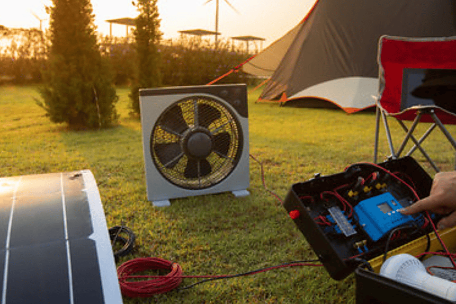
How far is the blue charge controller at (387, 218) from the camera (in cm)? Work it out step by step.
Edge pixels: (359, 225), (400, 203)
Actual size ≈ 20.5 cm
Size in pixels = √((400 − 359)² + (225 − 203)²) = 47 px
Focal length ≈ 420 px
Depth = focal length × actual size / size in pixels = 420 × 20.5 / 47 = 183.2 cm
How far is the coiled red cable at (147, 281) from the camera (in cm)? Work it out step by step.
Edge pixels: (118, 278), (182, 273)
Actual size ≈ 27.8 cm
Size in pixels = √((182 − 118)² + (278 − 273)²) = 64 px
Depth = focal length × actual size / size in pixels = 420 × 27.8 / 64 = 182.4 cm
